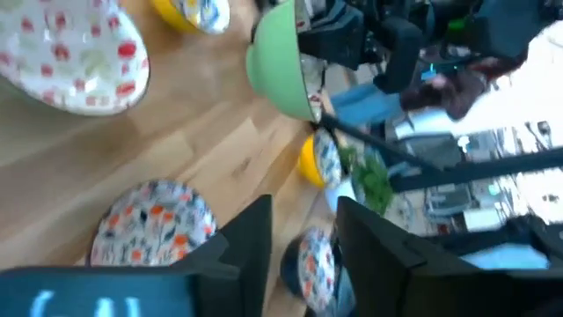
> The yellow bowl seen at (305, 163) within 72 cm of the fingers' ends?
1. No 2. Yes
2. Yes
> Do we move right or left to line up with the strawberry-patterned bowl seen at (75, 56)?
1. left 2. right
1. left
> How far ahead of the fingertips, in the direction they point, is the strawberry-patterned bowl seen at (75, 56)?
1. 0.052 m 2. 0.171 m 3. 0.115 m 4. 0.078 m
2. 0.171 m
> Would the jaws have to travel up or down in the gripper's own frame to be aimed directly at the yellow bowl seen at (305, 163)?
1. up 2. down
2. down
